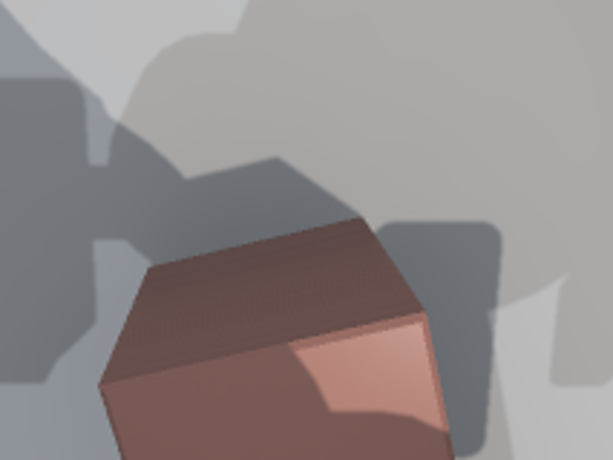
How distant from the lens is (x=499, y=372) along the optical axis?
13.8 centimetres

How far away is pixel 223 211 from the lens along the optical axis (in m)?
0.127

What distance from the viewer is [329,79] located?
12.4cm

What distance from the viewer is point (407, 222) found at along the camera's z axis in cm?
13.0

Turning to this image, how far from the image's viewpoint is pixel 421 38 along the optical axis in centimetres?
12.4
